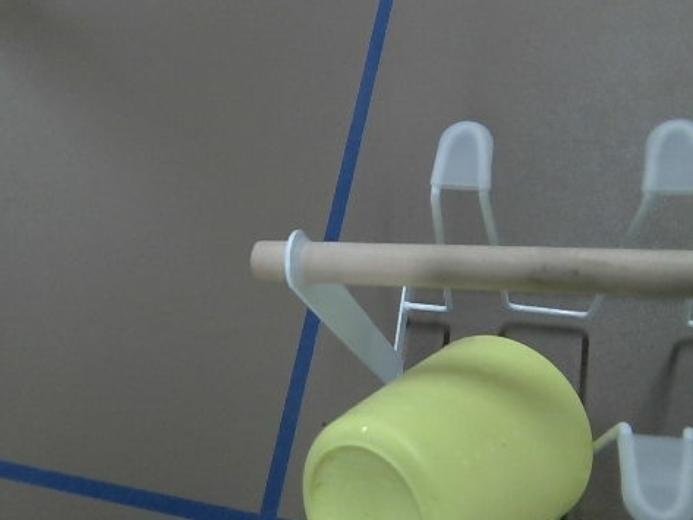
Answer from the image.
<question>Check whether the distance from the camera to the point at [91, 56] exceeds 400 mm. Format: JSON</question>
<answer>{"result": true}</answer>
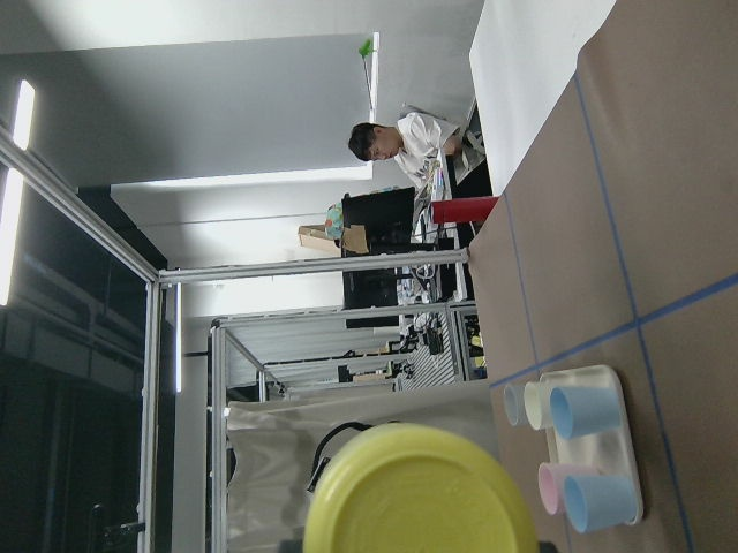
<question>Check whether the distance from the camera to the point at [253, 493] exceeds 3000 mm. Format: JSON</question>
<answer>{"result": false}</answer>
